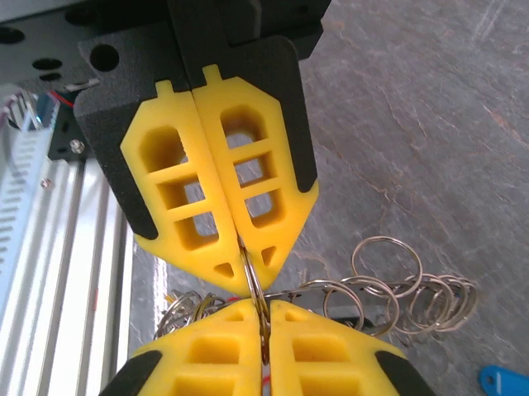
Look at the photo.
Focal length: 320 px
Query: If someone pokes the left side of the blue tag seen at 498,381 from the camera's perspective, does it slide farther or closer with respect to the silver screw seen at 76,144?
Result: Farther.
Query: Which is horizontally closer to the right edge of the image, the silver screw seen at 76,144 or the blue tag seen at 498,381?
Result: The blue tag.
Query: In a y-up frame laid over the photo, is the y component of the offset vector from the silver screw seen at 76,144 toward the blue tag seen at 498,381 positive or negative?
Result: Negative.
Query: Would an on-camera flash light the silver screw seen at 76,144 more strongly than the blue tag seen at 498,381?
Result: No.
